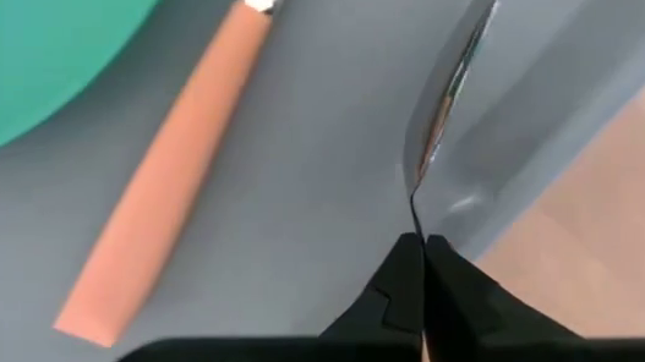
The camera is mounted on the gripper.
What would a ruler say the orange handle at 132,250 is, lengthwise? Give it in inches. Round it.
4 inches.
The orange handle at 132,250 — depth? Give it in inches. Round it.
5 inches.
